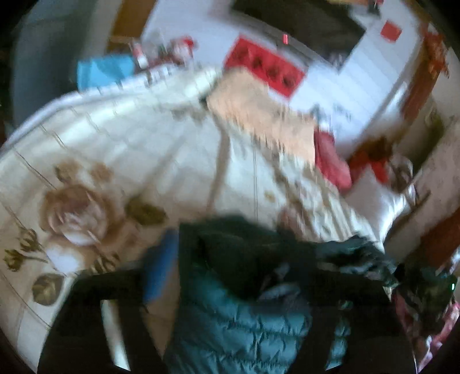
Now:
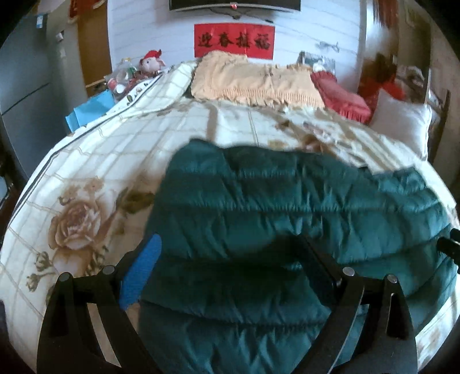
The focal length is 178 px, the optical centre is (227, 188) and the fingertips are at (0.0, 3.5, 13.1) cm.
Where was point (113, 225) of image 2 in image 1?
[123, 233]
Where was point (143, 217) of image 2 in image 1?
[154, 235]
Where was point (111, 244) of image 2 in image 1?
[121, 252]
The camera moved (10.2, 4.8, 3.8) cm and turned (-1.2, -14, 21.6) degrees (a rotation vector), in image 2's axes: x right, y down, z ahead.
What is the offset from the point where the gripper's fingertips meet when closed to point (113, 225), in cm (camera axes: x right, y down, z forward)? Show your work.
Same point in image 1: (123, 233)
Lens distortion: too large to triangulate
Depth ~ 20.6 cm
Right of the camera ~ -15.8 cm
Down from the camera ~ 5.2 cm
Offset = (right, down, depth) - fingertips = (-15.8, 5.2, 20.6) - (0.0, 3.5, 13.1) = (-15.8, 1.7, 7.5) cm
Between the fingers? no
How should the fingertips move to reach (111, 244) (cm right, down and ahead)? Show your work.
Same point in image 1: (121, 252)
Lens distortion: too large to triangulate
Depth ~ 19.0 cm
Right of the camera ~ -15.4 cm
Down from the camera ~ 7.3 cm
Offset = (right, down, depth) - fingertips = (-15.4, 7.3, 19.0) - (0.0, 3.5, 13.1) = (-15.4, 3.8, 5.9) cm
Between the fingers? no
